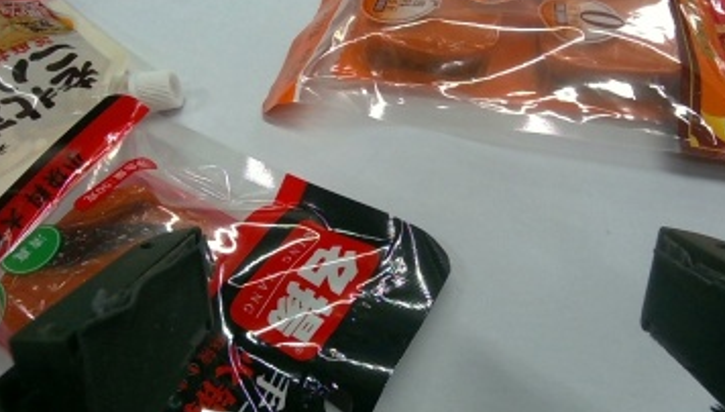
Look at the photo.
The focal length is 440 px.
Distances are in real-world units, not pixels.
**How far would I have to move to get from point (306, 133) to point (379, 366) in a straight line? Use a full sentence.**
The direct distance between point (306, 133) and point (379, 366) works out to 10.7 centimeters.

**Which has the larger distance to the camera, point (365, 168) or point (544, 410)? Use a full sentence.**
In this photo, of point (365, 168) and point (544, 410), the more distant one is point (365, 168).

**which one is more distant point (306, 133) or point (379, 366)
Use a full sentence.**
Between point (379, 366) and point (306, 133), the one that lies farther from the camera is point (306, 133).

